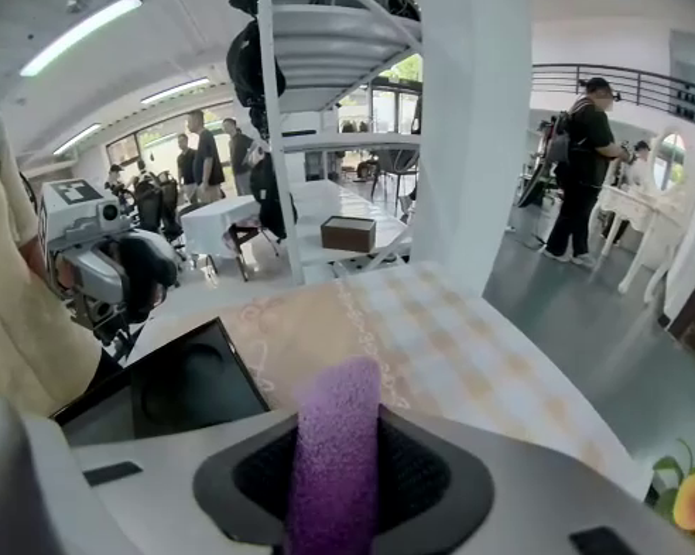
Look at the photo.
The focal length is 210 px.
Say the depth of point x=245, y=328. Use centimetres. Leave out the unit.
29.9
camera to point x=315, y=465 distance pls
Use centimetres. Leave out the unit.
6.6
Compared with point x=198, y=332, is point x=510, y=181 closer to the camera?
No
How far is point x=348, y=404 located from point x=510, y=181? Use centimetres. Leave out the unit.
76.8
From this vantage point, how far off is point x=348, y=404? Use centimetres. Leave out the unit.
7.9
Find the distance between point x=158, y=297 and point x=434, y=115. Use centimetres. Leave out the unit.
75.2
